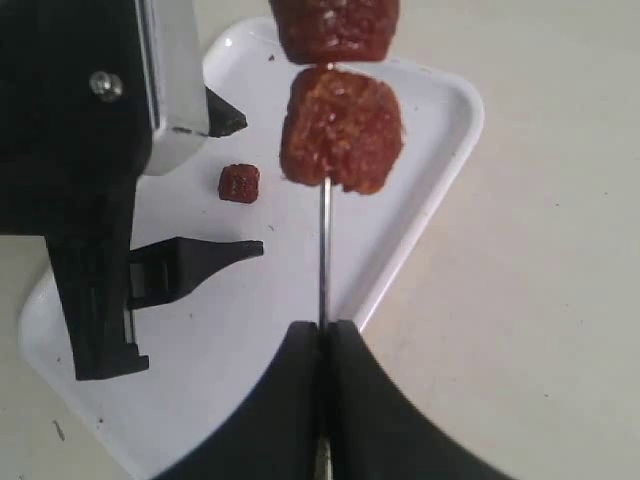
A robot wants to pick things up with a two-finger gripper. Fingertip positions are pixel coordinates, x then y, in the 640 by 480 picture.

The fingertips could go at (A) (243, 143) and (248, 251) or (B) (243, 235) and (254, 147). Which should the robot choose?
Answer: B

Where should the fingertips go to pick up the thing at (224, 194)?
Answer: [[212, 191], [282, 187]]

